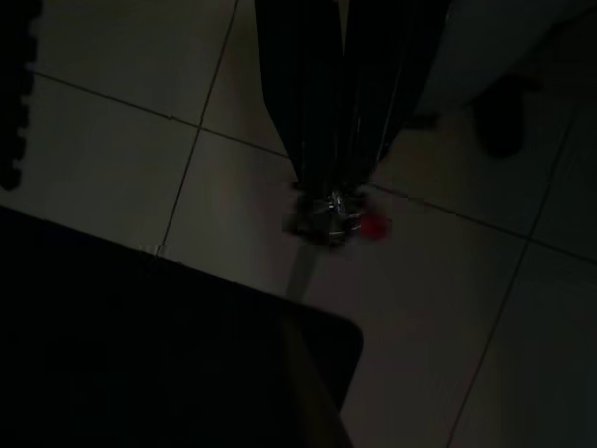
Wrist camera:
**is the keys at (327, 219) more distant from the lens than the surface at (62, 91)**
No

